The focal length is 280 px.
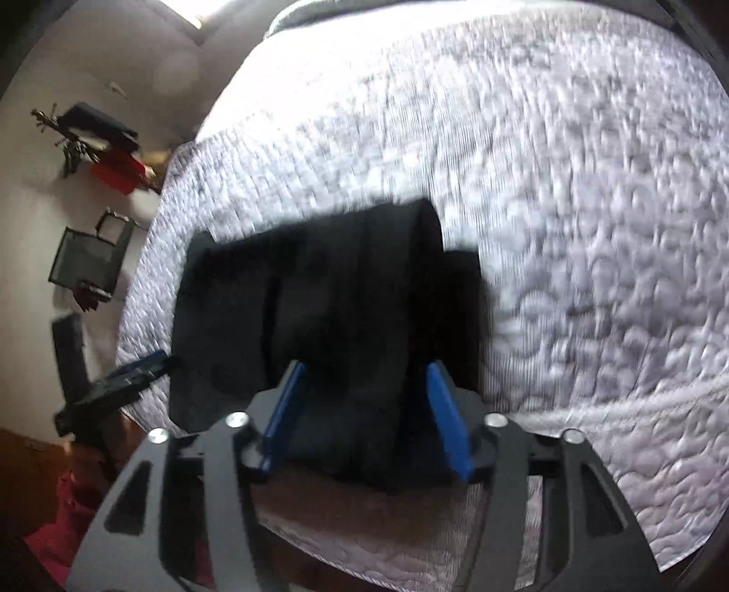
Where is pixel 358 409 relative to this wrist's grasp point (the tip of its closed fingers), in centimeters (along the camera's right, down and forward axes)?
(-0.6, 2.3, 1.5)

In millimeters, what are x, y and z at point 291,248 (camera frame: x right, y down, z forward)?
(-52, -35, 186)

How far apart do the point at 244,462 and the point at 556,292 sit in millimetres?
184

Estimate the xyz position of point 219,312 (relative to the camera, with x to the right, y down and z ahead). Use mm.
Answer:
(-127, 11, 218)

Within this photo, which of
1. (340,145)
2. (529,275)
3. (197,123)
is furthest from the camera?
(197,123)

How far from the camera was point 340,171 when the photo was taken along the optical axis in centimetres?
27.4

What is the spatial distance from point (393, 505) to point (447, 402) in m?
0.131

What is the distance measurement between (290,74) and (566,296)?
0.800 meters

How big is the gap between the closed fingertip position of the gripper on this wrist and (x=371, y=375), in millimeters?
18

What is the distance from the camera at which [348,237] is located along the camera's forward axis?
6.48 inches

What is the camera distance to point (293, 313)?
17.7cm

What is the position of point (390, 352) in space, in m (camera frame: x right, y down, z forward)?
(0.012, 0.028, 0.145)

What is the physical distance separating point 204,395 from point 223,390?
32mm

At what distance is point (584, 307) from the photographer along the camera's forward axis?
138 mm

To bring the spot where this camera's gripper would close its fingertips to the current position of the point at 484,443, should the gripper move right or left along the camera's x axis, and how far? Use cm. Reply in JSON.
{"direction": "right", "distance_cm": 3.3}

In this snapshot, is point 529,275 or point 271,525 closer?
point 529,275

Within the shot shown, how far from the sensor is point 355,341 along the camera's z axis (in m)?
0.155

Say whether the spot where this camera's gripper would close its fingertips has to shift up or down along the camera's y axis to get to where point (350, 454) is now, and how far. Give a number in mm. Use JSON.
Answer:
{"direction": "down", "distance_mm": 50}

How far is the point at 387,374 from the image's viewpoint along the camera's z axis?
0.465 feet

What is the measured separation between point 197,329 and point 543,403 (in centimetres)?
28.8

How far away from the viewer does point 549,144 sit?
0.167 metres

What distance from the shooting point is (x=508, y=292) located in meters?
0.165

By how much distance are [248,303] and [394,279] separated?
0.390 ft

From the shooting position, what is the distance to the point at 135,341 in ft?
1.458

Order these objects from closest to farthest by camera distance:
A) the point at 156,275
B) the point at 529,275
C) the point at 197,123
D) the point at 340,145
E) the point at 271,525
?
the point at 529,275 → the point at 271,525 → the point at 340,145 → the point at 156,275 → the point at 197,123

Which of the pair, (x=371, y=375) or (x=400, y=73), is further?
(x=400, y=73)

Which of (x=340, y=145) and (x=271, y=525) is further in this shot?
(x=340, y=145)
